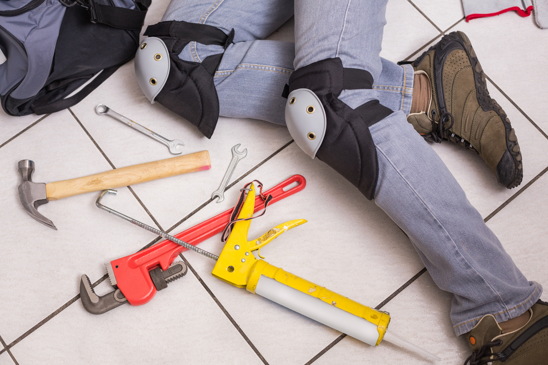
> how far the claw hammer near 101,180 from the white caulk tube near 330,314
(in cm) Digits only.
44.6
> Does the red pipe wrench near 162,258 lie beyond 200 centimetres of the camera? (yes/no)
No
> Distance of the claw hammer from the lens? (in cm) Digits only.
95.6
> Report the depth value at the white caulk tube. (in cm) Digits only.
86.5
> How much distance separates the camera from the brown hiking boot near 466,108? (in cm) Digits only.
94.5
> Let me know the depth of point 194,284. (in cm) Digits only.
94.3
